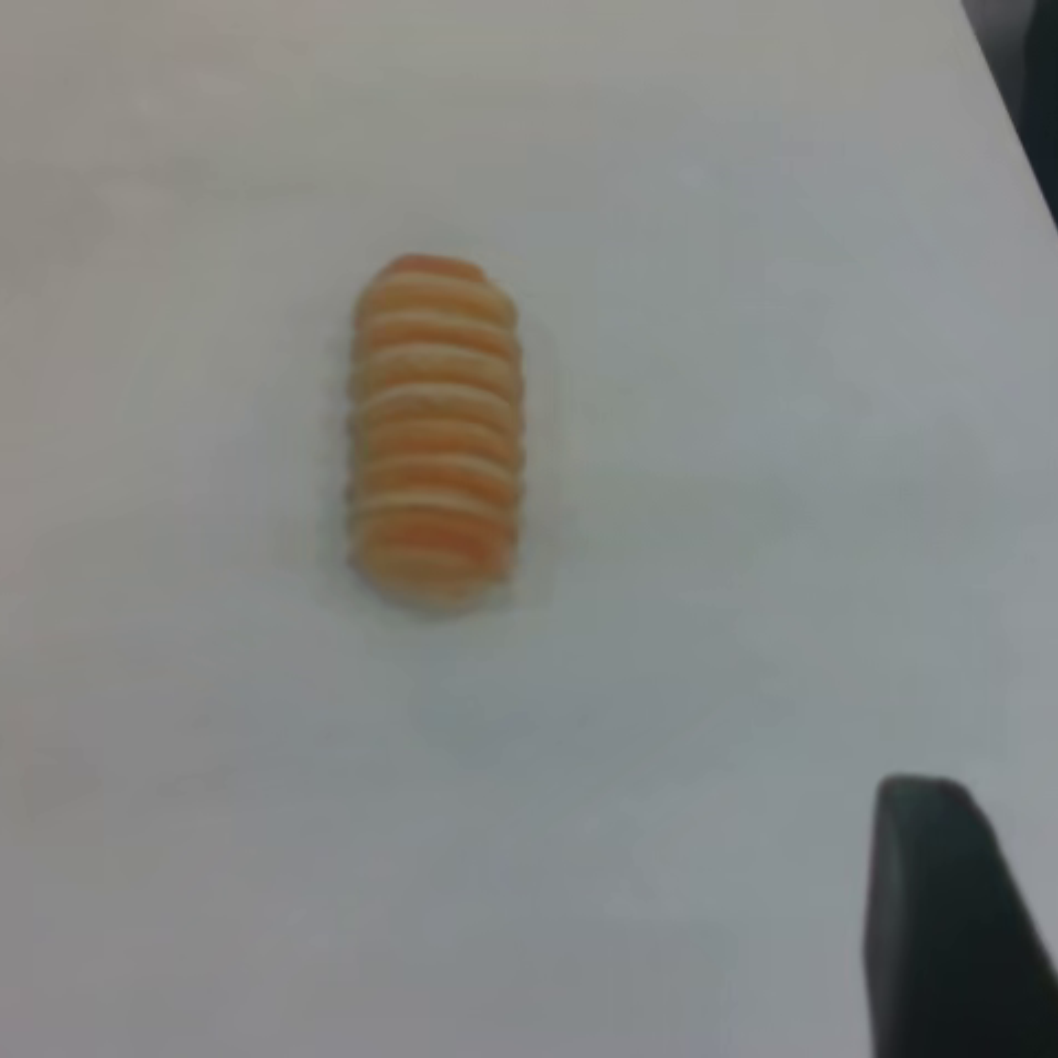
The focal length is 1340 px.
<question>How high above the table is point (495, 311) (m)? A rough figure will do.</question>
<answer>0.03 metres</answer>
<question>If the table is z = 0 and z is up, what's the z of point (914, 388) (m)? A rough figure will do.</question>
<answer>0.00 metres</answer>
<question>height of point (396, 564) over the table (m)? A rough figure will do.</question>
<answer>0.03 metres</answer>
